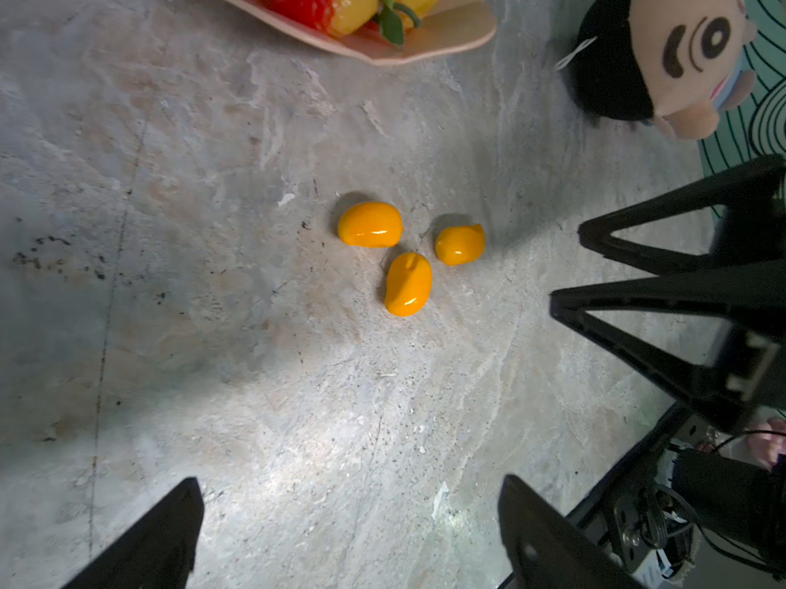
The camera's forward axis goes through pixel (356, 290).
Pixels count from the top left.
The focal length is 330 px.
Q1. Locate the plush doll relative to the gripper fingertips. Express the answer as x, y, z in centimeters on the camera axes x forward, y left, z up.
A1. (14.7, -22.3, 21.6)

